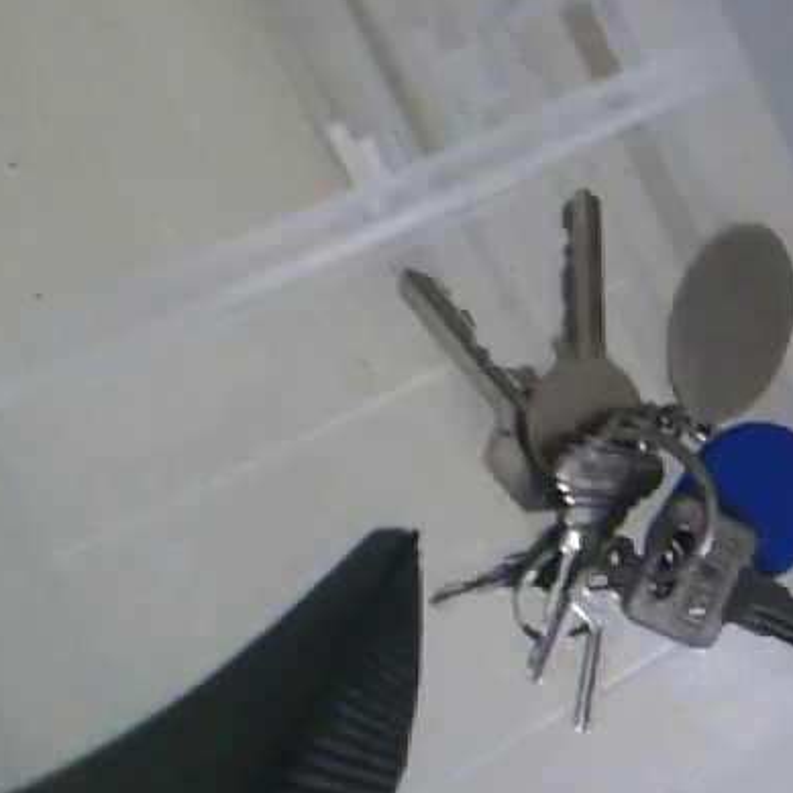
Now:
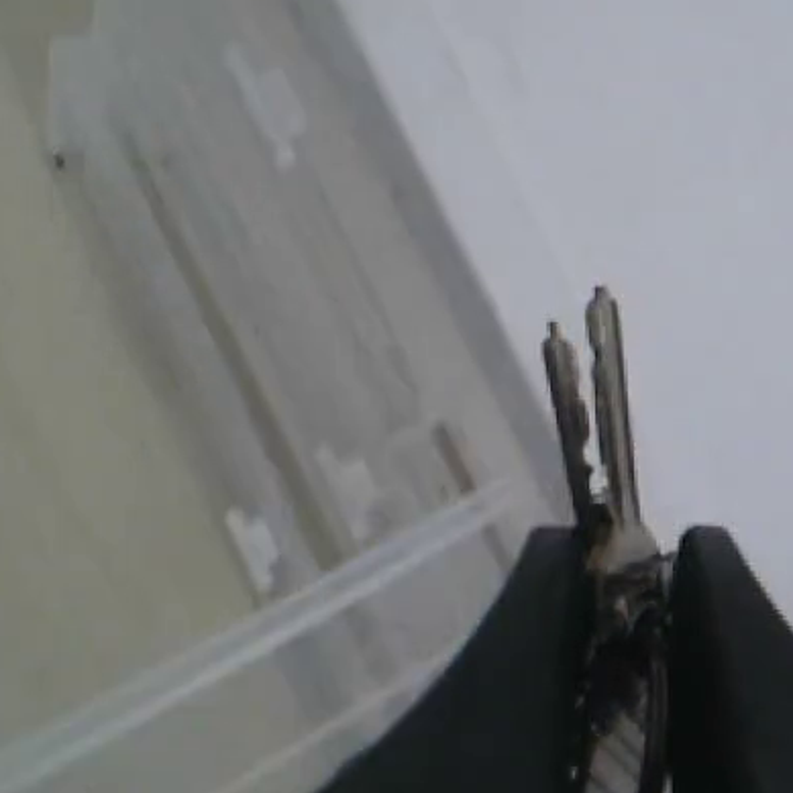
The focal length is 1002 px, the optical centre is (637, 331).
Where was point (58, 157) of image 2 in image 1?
out of view
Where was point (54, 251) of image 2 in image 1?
out of view
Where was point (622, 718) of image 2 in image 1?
moved
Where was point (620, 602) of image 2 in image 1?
moved
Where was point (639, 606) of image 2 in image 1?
moved
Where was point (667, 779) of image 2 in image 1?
moved
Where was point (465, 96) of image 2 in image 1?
out of view
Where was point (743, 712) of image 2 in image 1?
on the gripper
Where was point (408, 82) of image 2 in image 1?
out of view
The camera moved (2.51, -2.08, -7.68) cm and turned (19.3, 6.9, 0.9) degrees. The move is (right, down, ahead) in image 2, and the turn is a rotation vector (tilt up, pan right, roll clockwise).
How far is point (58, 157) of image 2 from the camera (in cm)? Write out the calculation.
Match in image 1: out of view, so can't triangulate
Depth ≈ 39.5 cm
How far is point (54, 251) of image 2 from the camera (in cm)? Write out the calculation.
Match in image 1: out of view, so can't triangulate
Depth ≈ 38.5 cm
